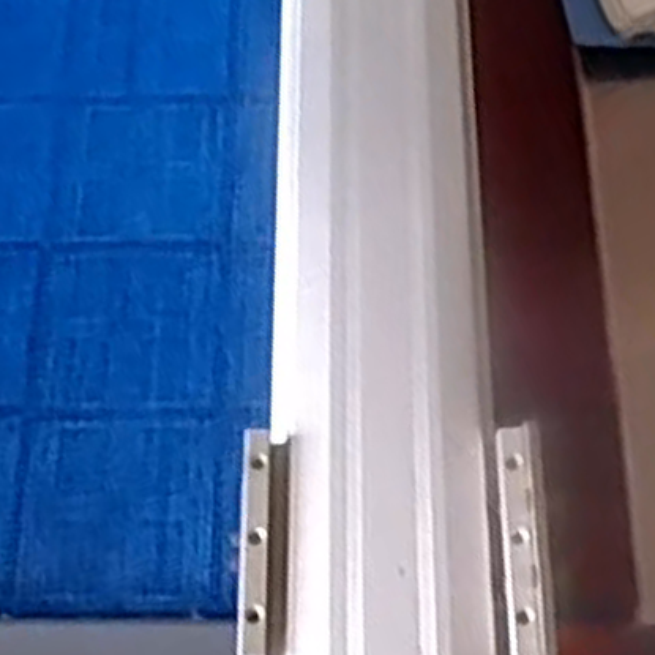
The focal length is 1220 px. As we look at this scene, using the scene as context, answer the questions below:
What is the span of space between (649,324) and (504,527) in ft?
0.710

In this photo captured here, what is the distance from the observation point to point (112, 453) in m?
0.624

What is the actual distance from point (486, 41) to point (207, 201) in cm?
18.7

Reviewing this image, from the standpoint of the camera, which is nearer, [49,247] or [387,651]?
[387,651]

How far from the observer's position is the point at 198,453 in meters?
0.622

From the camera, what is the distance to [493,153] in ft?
2.235

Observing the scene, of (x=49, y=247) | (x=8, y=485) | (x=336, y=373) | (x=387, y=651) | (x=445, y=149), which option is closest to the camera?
(x=387, y=651)

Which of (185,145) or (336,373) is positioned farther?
(185,145)

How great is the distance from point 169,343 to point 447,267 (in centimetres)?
18.9

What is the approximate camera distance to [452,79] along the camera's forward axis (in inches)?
22.56

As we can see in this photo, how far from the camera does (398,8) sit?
0.579 meters

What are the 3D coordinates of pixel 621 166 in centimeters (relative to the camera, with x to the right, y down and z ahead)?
(16.3, -8.9, 68.2)

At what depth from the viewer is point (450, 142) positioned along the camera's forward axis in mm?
557

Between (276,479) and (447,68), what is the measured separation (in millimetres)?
216

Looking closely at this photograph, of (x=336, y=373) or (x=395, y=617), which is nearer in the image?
(x=395, y=617)

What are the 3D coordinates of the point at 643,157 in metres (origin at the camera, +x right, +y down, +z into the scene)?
(0.175, -0.095, 0.684)

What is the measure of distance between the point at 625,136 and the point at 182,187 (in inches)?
9.90

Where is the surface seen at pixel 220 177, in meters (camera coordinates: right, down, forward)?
(-0.061, -0.085, 0.695)

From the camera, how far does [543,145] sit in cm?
68.7

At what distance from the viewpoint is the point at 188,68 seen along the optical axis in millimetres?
732

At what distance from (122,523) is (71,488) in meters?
0.032

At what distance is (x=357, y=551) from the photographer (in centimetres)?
46.5

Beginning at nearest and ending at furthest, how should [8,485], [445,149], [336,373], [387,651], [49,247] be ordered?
[387,651]
[336,373]
[445,149]
[8,485]
[49,247]
